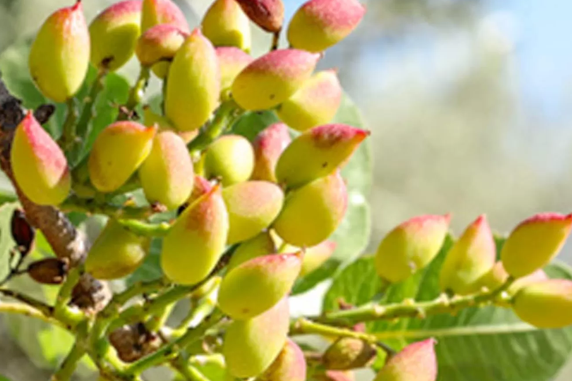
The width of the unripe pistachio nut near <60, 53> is 12 millimetres.
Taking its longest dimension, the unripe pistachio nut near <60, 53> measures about 20 millimetres.
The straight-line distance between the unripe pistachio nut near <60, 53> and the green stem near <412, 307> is 97 millimetres.
